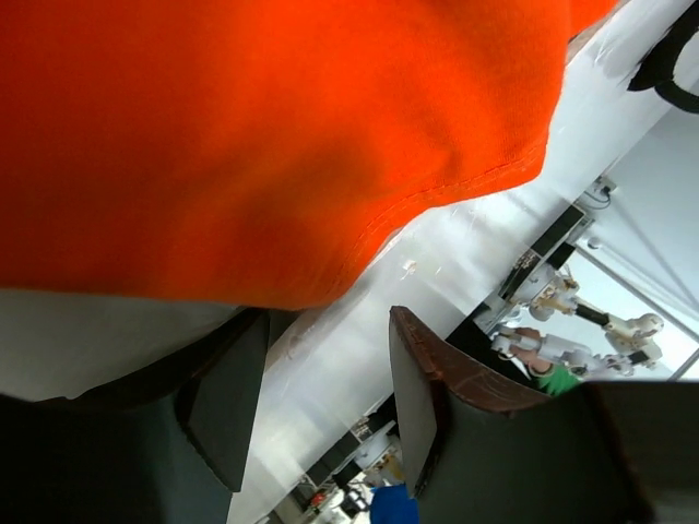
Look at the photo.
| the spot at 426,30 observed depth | 7.5 centimeters |
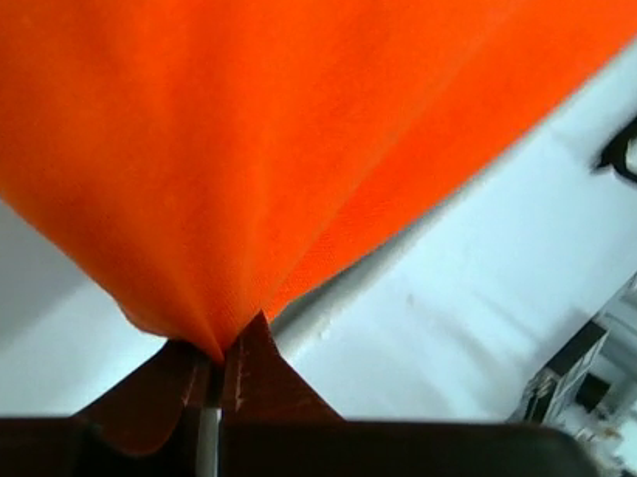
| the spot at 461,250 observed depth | 36.2 centimeters |
